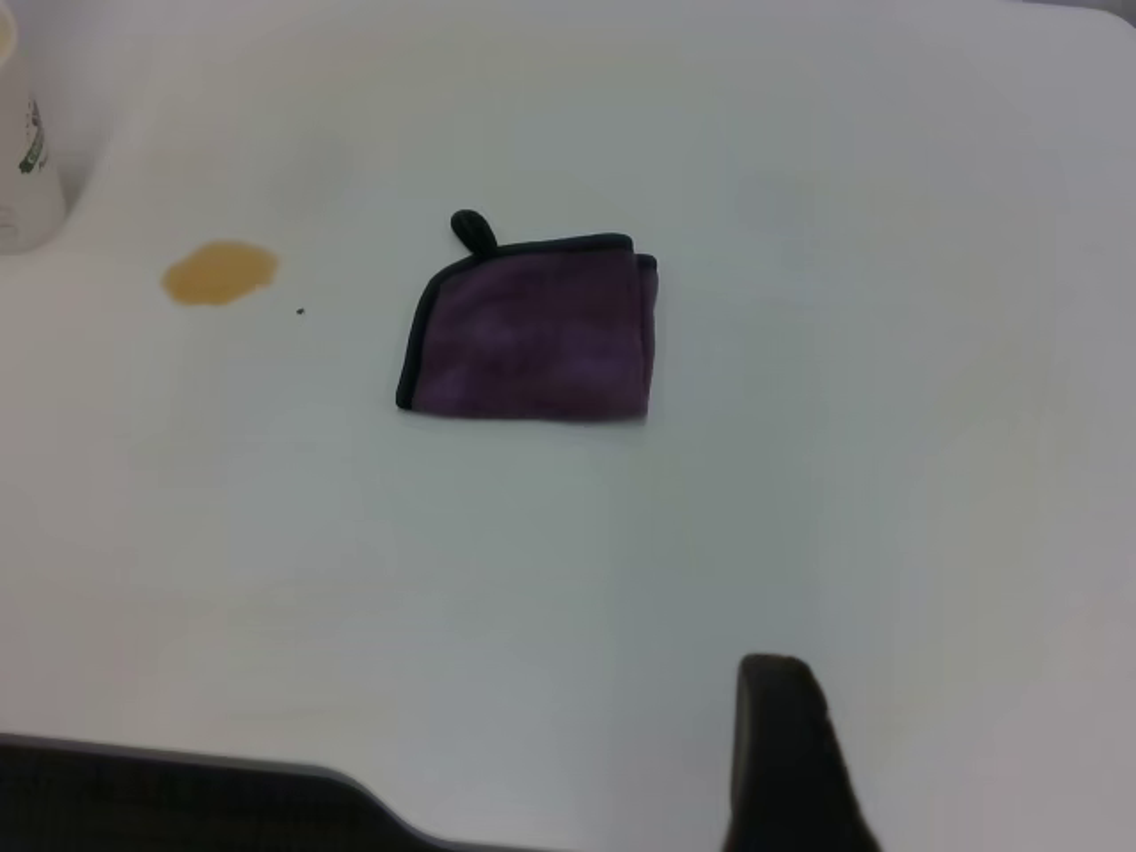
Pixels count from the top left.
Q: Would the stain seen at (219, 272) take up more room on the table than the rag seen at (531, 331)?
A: no
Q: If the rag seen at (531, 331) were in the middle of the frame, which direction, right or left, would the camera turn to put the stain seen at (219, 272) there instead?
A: left
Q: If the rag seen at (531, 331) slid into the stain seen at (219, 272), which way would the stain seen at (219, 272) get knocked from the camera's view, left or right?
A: left
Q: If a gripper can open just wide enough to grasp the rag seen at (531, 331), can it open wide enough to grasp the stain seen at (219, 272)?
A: yes
